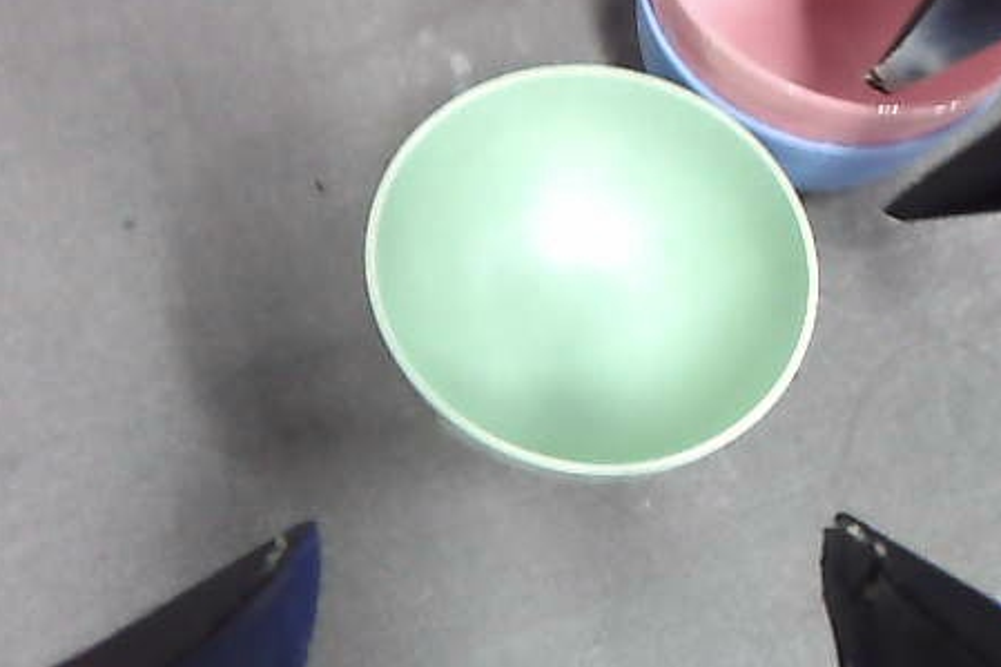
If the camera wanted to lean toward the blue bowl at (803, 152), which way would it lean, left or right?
right

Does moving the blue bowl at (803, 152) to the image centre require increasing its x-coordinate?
no

